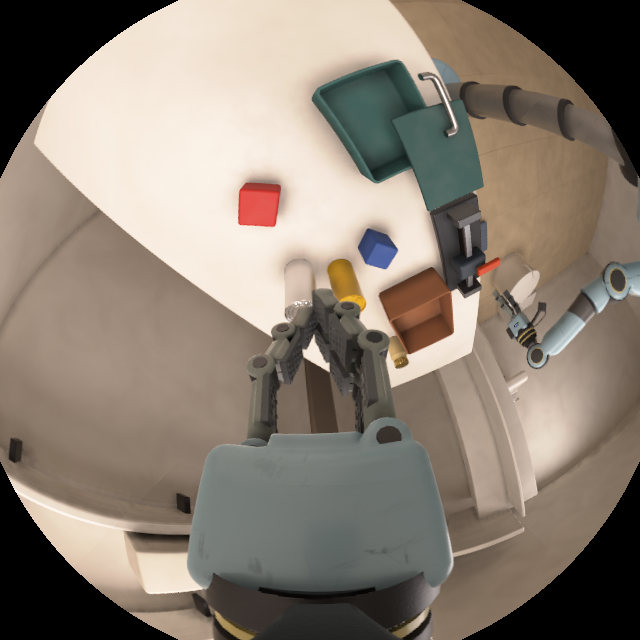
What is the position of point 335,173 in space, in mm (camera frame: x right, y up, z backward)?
(25, 234, -280)

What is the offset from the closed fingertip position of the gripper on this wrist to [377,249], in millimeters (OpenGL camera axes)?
(101, 122, -191)

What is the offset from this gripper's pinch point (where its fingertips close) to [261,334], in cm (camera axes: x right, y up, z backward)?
(-49.7, -12.3, -160.9)

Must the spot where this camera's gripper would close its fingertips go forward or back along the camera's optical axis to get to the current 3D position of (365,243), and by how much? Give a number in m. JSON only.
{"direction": "forward", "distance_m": 0.218}

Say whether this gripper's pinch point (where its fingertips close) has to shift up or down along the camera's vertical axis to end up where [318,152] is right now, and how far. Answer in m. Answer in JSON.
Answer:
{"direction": "up", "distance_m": 0.256}

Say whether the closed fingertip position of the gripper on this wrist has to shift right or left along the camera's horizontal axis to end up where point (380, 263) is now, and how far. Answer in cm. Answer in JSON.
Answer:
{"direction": "right", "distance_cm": 11.3}

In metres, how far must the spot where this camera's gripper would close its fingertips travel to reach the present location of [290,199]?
0.26

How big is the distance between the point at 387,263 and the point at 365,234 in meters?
0.07

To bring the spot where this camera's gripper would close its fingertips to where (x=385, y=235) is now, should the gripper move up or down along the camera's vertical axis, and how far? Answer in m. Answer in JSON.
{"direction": "up", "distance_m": 0.163}

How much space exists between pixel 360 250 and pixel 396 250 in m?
0.07

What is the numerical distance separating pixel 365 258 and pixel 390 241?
2.34 inches

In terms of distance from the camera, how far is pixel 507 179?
0.94 meters

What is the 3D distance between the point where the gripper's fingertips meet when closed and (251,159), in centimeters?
28.3

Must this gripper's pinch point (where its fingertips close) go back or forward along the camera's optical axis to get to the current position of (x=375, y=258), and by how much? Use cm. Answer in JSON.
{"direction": "forward", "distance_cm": 20.6}

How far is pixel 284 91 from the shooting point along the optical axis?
0.17 metres

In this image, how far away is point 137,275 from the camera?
88.6 centimetres

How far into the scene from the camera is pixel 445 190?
245 millimetres

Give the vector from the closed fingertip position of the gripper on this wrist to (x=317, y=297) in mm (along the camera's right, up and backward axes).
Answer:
(2, 15, 17)

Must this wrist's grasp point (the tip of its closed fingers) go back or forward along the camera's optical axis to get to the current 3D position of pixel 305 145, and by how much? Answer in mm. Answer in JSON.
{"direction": "forward", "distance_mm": 93}

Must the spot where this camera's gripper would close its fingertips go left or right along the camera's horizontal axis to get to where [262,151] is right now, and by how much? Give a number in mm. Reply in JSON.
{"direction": "left", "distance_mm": 83}
